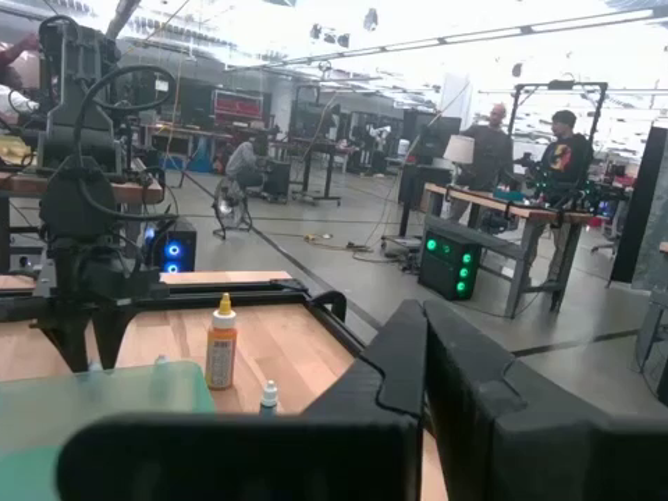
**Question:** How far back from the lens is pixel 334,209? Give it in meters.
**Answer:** About 5.475 meters from the camera.

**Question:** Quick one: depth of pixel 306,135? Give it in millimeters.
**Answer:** It's 5454 millimeters away.

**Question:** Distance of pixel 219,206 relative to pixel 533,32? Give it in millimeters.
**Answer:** My estimate is 3971 millimeters.

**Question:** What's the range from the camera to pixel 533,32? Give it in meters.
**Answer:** Roughly 4.903 meters from the viewpoint.

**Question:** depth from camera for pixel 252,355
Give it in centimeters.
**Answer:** It's 66.8 centimeters away.

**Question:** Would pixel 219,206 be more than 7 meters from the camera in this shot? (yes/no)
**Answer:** No.

